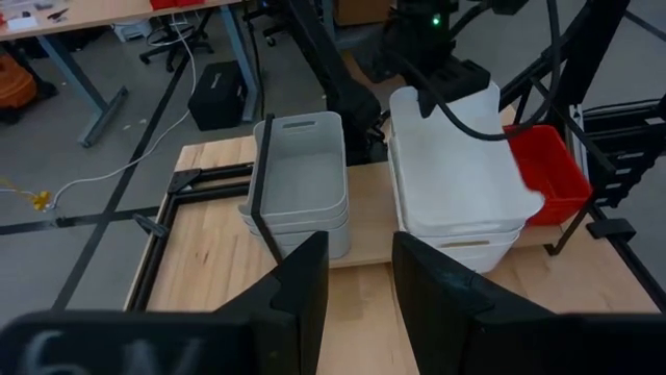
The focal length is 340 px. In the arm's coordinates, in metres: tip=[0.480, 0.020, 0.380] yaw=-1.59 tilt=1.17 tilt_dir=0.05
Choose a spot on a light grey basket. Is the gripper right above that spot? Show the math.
Light grey basket: pixel (306, 197)
Going straight down, the gripper lands: below the image
Gap right in the image: about -0.100 m
Gap up in the image: about 0.305 m
Image right, in the arm's axes = (cos(yaw), sin(yaw)) = (cos(-1.59), sin(-1.59)) = (-0.019, -1.000)
Image up, in the arm's axes = (-sin(yaw), cos(yaw)) = (1.000, -0.019)
Move = gap right * image right + gap up * image up = -0.100 * (-0.019, -1.000) + 0.305 * (1.000, -0.019) = (0.307, 0.094) m
Goal = tip + move = (0.480, 0.020) + (0.307, 0.094) = (0.787, 0.114) m
Length of the move = sqrt(0.307^2 + 0.094^2) = 0.321 m
Lined up (within 0.02 m)? 0.321 >= 0.02, so no
